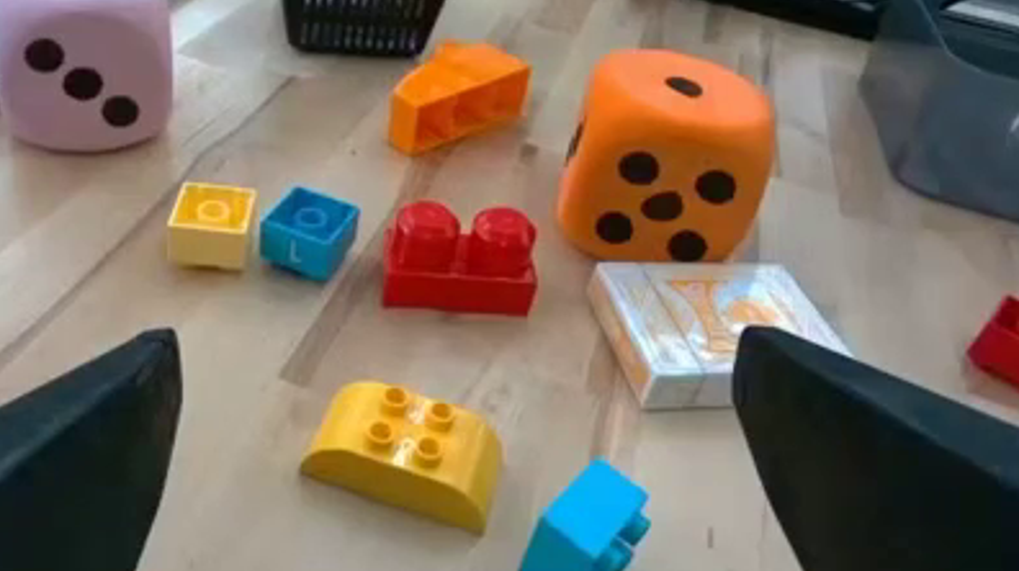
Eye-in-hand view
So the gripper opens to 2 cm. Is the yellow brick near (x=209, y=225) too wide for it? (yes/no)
Yes.
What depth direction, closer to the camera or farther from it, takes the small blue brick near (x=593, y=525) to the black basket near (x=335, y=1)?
Farther.
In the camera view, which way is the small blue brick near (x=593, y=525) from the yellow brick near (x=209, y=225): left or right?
Right.
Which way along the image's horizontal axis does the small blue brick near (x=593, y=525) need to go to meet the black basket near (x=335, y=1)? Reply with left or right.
Left.
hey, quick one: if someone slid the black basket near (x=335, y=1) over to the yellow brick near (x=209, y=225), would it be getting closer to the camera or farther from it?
Closer.
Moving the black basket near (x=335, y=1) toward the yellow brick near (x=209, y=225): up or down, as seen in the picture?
Down.
